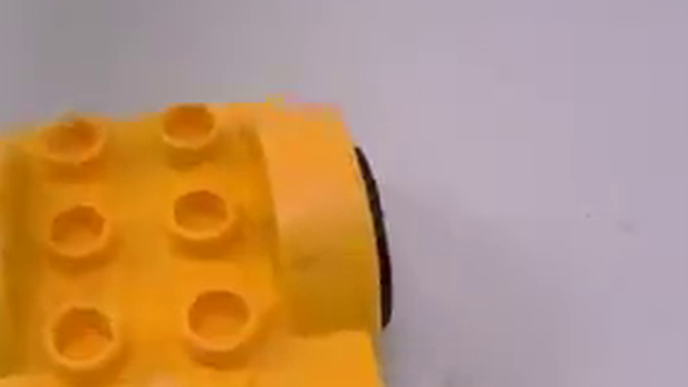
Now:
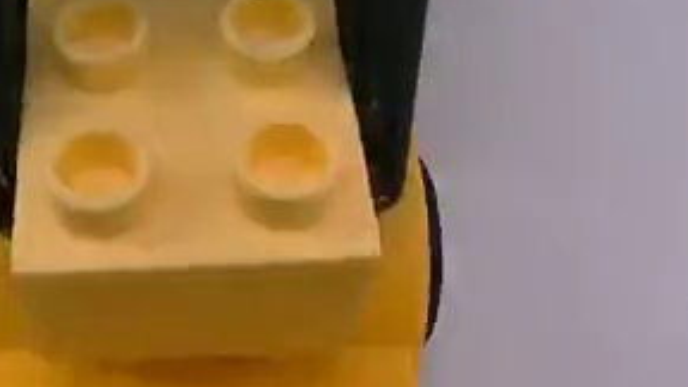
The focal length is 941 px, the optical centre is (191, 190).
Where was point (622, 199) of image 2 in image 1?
[519, 169]
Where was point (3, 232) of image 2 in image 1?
moved
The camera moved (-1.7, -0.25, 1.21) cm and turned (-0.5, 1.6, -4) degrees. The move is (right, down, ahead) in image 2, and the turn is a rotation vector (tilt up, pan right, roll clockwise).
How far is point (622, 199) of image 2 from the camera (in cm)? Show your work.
Same point in image 1: (519, 169)
Lens distortion: small
With the camera's turn undone = (519, 169) rotated by (0.5, -1.6, 4) degrees = (491, 183)
Disparity in x = 491 - 622 = -131 px
Pixels from centre = 491 - 191 = 300 px
Depth = (focal length * move right - pixels from centre * move ahead) / disparity = (941 * (-1.7) - 300 * 1.21) / (-131) = (-1599.7 - 363) / (-131) = -1962.7 / (-131) = 15.0 cm
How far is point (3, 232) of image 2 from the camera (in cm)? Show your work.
Same point in image 1: it moved, so can't triangulate
Depth by eye: about 10.0 cm
